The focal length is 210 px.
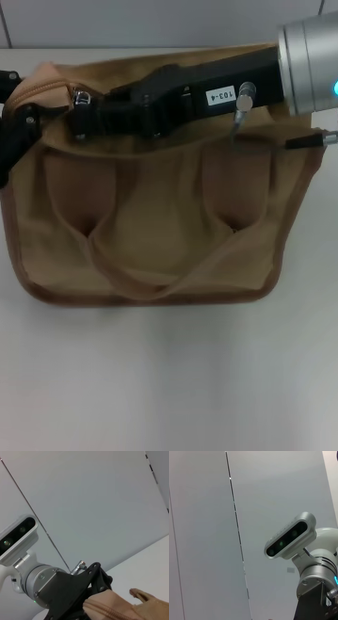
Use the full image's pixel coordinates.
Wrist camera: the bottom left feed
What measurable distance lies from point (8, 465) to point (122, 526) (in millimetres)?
412

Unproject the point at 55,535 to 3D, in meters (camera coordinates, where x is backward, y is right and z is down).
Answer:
(-0.710, -0.096, -0.001)

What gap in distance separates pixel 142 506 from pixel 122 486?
3.90 inches

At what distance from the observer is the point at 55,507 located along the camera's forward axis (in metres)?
0.689

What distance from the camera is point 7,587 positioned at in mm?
714

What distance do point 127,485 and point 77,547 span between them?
10.52 inches

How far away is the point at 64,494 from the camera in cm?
68.4

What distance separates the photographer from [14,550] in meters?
0.282

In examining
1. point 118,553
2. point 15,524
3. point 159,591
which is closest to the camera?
point 15,524

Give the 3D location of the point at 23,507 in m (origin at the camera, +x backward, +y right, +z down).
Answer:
(-0.670, -0.191, -0.089)

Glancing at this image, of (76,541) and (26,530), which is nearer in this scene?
(26,530)

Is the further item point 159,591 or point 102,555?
point 102,555

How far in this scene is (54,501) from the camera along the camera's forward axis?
2.246 ft

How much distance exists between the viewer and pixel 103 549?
2.464ft

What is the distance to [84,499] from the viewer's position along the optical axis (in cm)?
70.0

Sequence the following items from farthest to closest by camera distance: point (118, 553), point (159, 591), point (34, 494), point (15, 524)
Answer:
1. point (118, 553)
2. point (34, 494)
3. point (159, 591)
4. point (15, 524)

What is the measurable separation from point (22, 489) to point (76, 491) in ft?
0.556

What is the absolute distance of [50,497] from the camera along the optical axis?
0.680 metres

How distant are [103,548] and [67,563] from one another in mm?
139

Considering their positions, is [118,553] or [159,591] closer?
[159,591]

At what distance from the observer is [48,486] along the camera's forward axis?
67.0cm

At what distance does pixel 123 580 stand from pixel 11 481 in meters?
0.451

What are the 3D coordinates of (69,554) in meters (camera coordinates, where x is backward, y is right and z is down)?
(-0.734, -0.052, 0.068)
